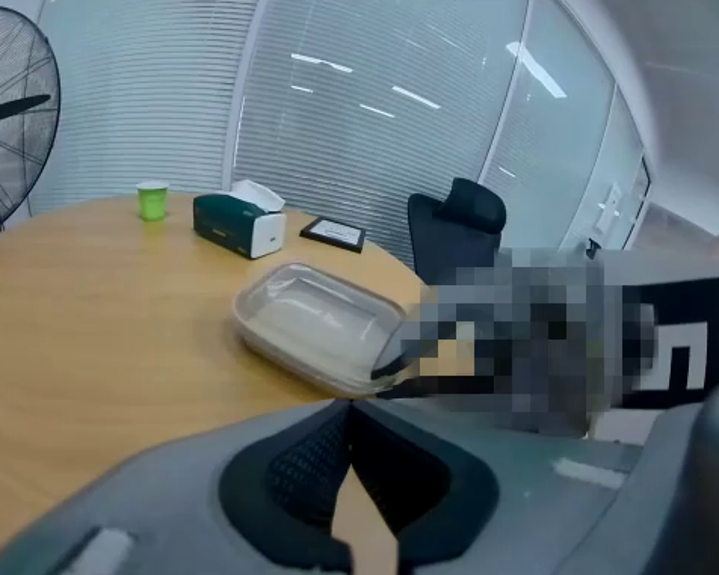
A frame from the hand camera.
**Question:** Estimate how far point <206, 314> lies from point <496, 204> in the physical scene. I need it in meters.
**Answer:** Best guess: 1.027 m.

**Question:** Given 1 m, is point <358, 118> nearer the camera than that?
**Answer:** yes

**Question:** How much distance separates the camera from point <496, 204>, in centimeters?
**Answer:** It's roughly 84.0 cm from the lens.

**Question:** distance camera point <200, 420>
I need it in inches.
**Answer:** 5.2 in or so.

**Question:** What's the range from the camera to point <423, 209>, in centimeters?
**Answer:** 83.6 cm, roughly.

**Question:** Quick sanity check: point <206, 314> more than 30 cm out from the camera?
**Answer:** no

